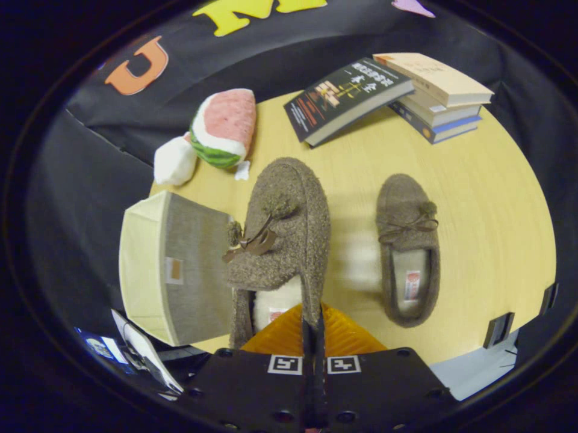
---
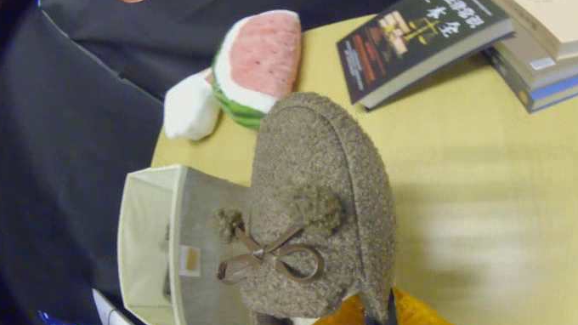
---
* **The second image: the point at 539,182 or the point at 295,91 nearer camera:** point at 539,182
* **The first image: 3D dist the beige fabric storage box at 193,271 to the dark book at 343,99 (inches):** 17.2
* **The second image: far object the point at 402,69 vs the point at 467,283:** point at 402,69
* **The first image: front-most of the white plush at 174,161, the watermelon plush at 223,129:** watermelon plush
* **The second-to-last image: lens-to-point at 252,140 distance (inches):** 18.1
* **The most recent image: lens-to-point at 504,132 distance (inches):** 10.8
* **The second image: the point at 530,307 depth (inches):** 6.7
